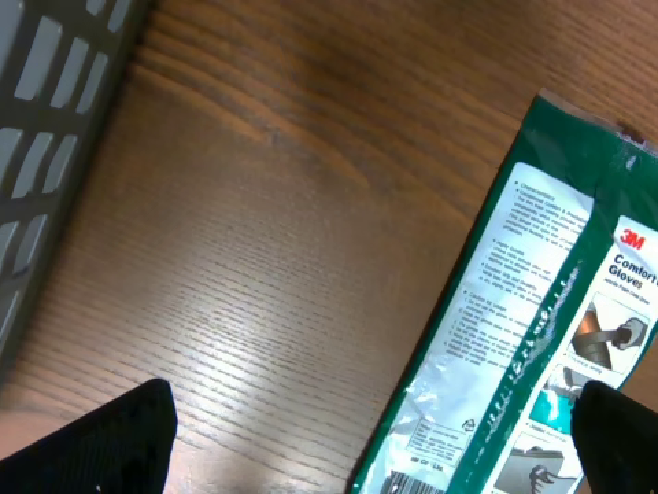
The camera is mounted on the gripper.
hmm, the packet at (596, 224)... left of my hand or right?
right
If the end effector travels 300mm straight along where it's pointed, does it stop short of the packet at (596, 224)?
nope
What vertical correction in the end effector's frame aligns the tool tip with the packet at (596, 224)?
29mm down
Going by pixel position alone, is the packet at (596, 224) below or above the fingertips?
above
